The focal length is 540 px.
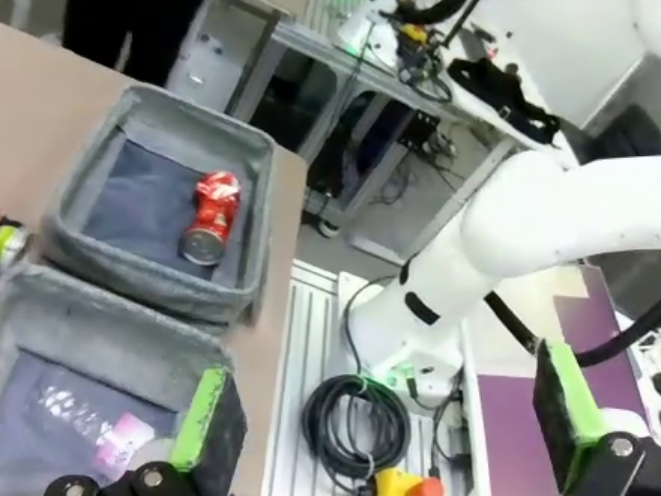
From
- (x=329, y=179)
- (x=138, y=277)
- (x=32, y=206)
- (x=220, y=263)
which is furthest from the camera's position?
(x=329, y=179)

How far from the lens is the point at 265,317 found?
63.1cm

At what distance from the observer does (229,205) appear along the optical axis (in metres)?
0.650

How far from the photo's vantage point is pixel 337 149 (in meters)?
2.227

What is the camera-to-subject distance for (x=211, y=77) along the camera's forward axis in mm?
1815

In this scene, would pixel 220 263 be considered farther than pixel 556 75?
No

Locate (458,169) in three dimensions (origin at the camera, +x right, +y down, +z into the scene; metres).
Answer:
(0.758, -0.457, 3.121)

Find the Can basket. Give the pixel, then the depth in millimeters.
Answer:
(146, 277), 493 millimeters

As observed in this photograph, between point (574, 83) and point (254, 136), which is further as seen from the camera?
point (574, 83)

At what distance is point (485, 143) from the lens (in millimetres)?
3615

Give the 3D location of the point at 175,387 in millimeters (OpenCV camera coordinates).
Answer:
(-146, 134, 494)

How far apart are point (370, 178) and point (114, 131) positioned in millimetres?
1354

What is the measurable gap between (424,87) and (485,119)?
22.7cm

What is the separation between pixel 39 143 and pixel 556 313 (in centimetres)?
93.3

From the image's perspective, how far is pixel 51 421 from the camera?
416 mm

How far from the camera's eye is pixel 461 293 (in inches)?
27.93

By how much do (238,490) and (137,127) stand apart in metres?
0.476

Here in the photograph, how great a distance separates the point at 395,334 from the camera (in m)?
0.777
